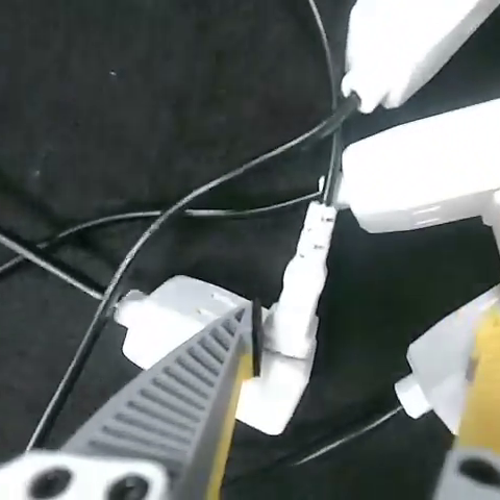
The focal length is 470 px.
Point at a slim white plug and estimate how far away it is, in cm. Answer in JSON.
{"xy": [303, 282], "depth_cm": 11.6}
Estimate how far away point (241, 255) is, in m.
0.144
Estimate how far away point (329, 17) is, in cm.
13.1
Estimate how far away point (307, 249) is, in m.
0.117
